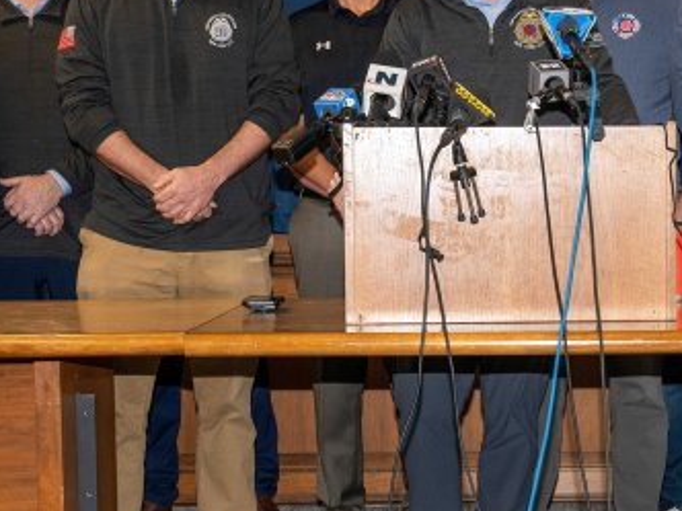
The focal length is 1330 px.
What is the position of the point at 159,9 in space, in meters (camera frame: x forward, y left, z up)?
(3.43, 0.45, 0.62)

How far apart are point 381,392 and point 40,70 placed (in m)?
1.46

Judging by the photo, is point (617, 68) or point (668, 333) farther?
point (617, 68)

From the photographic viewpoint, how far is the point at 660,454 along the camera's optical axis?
3394 millimetres

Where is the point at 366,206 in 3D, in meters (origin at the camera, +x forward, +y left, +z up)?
(2.38, -0.05, 0.09)

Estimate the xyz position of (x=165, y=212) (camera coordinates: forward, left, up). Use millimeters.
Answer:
(3360, 424, 108)

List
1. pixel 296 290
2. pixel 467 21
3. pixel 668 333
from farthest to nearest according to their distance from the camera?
pixel 296 290 > pixel 467 21 > pixel 668 333

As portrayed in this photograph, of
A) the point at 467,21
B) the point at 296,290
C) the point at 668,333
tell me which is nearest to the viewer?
the point at 668,333

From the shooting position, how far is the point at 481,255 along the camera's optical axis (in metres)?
2.35

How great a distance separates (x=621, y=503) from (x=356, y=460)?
843mm

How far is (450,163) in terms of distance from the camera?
7.67 ft

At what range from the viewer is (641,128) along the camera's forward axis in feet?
7.49

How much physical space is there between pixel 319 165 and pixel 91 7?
29.4 inches

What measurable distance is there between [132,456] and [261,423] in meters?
0.78

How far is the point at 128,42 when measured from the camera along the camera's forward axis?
11.2ft

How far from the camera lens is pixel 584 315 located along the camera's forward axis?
2325 mm

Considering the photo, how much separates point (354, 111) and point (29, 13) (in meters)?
1.81

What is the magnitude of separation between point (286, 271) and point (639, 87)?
4.87ft

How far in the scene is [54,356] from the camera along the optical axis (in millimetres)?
2452

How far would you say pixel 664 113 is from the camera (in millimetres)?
3477

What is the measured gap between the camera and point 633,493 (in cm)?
340

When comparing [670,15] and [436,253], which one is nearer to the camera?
[436,253]
